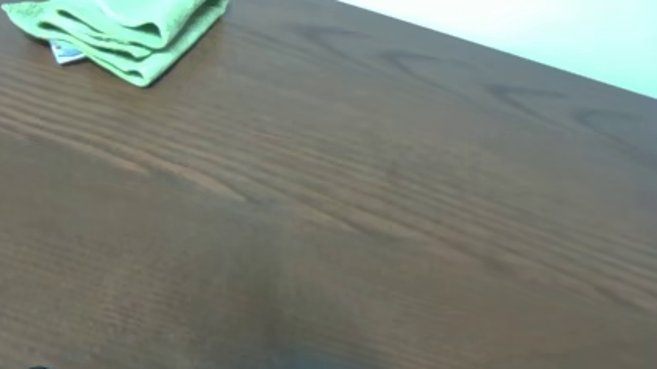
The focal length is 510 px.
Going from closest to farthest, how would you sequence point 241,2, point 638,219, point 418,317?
point 418,317
point 638,219
point 241,2

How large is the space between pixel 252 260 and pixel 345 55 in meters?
0.27

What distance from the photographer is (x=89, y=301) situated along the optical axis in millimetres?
237

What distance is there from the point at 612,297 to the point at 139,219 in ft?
1.01

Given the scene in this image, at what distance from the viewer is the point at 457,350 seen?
279 mm

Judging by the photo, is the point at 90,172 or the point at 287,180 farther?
the point at 287,180

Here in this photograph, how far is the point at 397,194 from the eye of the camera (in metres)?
0.36

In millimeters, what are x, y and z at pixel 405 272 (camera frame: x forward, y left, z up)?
(311, -46, -53)

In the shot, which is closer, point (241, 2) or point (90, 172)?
point (90, 172)

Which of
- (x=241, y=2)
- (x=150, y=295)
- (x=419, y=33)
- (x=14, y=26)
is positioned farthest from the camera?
(x=419, y=33)

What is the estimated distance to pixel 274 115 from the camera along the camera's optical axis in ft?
1.28

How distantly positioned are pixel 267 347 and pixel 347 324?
4.7cm

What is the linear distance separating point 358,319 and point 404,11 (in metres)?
0.43

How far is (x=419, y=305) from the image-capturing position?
0.29 metres

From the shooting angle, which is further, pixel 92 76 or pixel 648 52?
pixel 648 52

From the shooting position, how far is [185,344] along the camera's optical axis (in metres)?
0.23

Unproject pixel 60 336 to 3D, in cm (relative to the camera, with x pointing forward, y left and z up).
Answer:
(22.0, 12.2, -6.9)

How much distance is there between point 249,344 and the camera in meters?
0.24

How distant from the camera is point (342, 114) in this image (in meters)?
0.42

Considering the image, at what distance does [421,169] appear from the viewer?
0.39m

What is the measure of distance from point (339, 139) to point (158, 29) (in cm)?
15.9

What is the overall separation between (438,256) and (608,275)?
129 millimetres

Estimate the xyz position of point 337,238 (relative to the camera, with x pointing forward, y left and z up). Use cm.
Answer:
(31.5, -0.5, -3.4)
